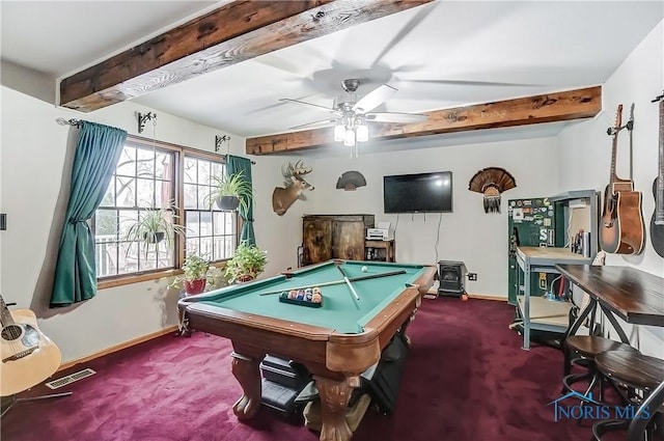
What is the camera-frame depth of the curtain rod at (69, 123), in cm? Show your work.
Edge pixels: (55, 120), (81, 123)
Actual span across the line of sight ≈ 24.1 cm
Apparent span = √((81 − 55)² + (123 − 120)²) = 26 px
Focal length ≈ 310 px
Depth = focal length × actual span / apparent span = 310 × 24.1 / 26 = 287.3 cm
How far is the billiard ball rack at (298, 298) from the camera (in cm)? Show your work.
Edge pixels: (278, 297), (323, 300)
Actual span across the line of sight ≈ 29.3 cm
Apparent span = √((323 − 278)² + (300 − 297)²) = 45 px
Depth = focal length × actual span / apparent span = 310 × 29.3 / 45 = 201.8 cm
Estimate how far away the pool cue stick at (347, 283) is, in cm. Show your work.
Edge pixels: (337, 263), (359, 300)
Actual span across the line of sight ≈ 36.3 cm
Apparent span = √((359 − 337)² + (300 − 263)²) = 43 px
Depth = focal length × actual span / apparent span = 310 × 36.3 / 43 = 261.7 cm
